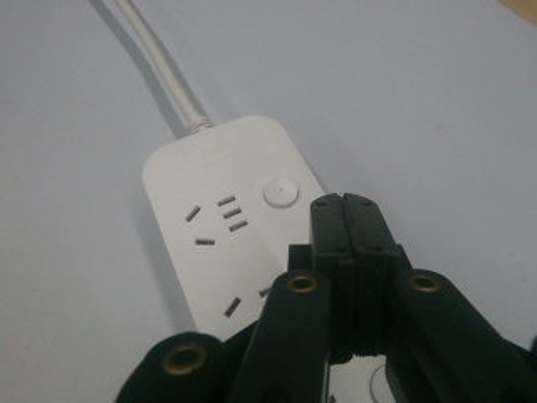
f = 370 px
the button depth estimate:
15 centimetres.
